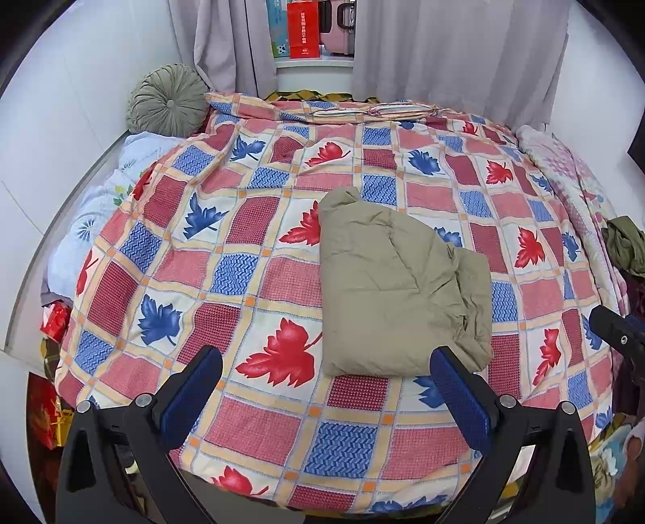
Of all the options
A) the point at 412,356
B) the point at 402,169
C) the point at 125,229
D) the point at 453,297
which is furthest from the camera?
the point at 402,169

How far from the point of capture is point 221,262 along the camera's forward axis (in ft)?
1.670

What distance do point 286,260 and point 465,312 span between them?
0.352 meters

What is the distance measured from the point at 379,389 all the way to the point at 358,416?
0.059 metres

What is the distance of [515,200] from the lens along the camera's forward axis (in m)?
0.580

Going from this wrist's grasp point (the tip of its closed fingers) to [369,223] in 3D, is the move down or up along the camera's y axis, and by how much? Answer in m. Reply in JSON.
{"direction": "up", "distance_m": 0.125}

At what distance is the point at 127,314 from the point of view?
0.419 metres

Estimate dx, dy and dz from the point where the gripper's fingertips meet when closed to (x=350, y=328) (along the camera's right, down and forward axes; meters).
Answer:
(0.038, 0.041, 0.220)

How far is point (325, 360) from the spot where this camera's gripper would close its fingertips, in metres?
0.260

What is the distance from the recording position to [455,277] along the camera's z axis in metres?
0.396

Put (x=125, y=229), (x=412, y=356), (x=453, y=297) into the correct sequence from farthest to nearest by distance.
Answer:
(x=125, y=229) > (x=453, y=297) > (x=412, y=356)

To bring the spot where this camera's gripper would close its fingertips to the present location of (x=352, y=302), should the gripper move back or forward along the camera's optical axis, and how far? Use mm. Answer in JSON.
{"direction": "forward", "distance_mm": 235}

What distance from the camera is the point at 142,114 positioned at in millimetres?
562

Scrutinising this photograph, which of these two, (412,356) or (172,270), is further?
(172,270)

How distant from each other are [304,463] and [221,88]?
4.066ft

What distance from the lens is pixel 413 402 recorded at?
0.368m

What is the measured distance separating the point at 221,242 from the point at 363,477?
1.794ft

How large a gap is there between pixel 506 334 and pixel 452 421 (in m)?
0.227

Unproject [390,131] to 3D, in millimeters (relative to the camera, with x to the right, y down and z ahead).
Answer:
(224, -492, 727)

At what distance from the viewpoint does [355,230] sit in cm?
41.3

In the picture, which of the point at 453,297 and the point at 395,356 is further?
the point at 453,297

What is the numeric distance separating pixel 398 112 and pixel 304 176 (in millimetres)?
489

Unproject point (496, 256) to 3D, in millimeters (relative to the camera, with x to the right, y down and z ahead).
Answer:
(434, -50, 523)

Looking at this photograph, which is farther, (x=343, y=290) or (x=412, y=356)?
(x=343, y=290)

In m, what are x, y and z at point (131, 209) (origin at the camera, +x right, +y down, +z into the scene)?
(-0.484, -0.166, 0.468)

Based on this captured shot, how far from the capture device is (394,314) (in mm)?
348

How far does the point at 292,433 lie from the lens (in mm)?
342
